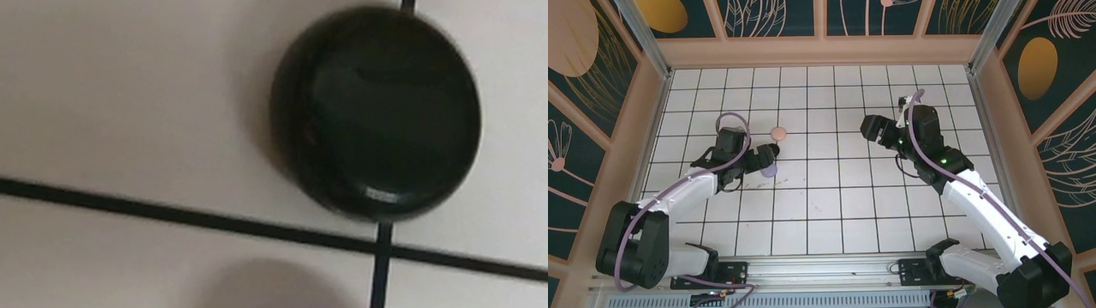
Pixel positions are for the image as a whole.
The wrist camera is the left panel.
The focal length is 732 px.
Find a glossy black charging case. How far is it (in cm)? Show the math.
Pixel: (378, 113)
Endpoints: (298, 36), (453, 193)
Size in pixels = sqrt((453 - 298)^2 + (193 - 36)^2) = 221 px
True size: about 4.9 cm
Distance from the camera = focal length * true size / size in pixels = 732 * 4.9 / 221 = 16.2 cm
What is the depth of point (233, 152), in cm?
16.5
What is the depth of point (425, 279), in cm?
17.6
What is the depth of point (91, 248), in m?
0.153
